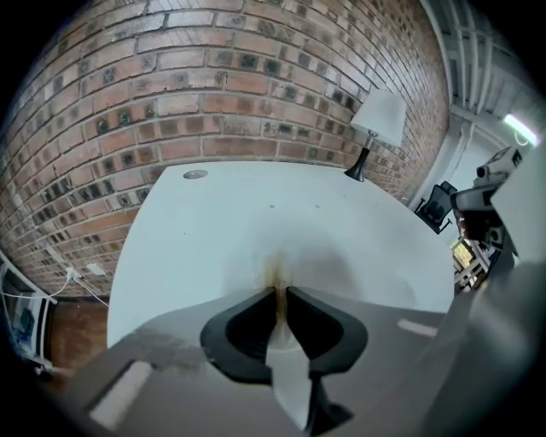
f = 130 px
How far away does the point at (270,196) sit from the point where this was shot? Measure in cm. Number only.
24.1

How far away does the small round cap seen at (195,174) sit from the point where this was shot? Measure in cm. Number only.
26.9

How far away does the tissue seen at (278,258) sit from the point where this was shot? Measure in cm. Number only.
14.6

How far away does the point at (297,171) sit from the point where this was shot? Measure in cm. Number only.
39.0

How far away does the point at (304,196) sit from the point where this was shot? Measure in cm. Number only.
26.7

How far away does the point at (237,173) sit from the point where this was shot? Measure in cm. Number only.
29.9

